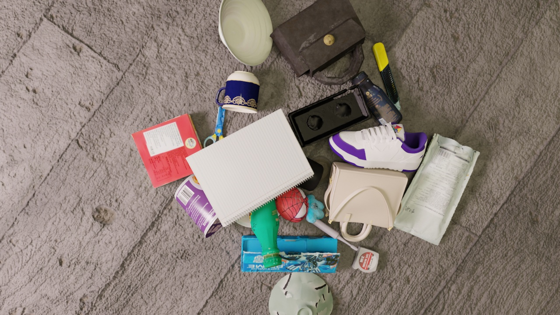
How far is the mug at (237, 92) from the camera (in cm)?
97.4
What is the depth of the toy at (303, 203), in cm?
99.1
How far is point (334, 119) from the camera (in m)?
0.96
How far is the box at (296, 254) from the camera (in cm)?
100.1
